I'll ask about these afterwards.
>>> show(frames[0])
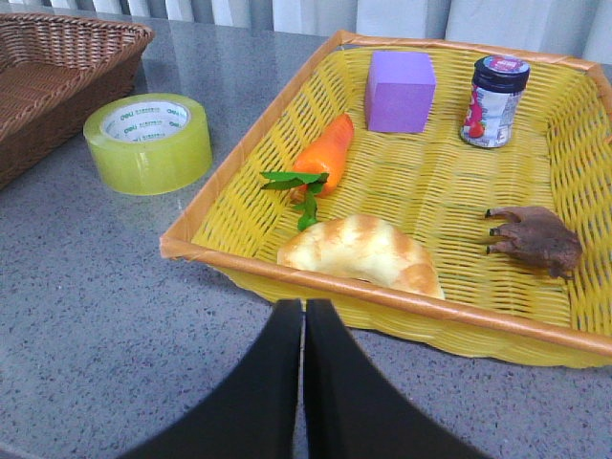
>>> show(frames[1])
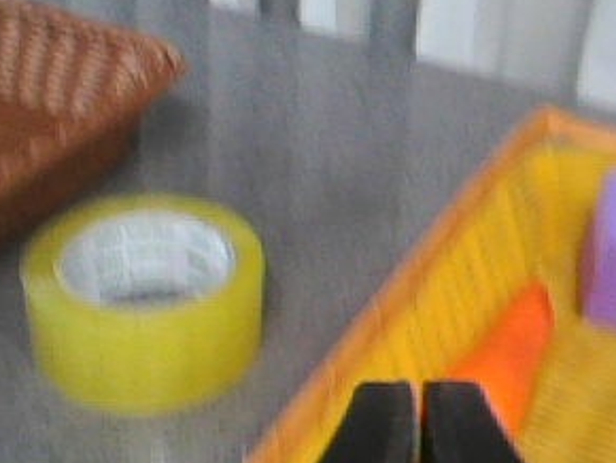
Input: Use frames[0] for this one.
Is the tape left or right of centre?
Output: left
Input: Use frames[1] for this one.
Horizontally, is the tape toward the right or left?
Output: left
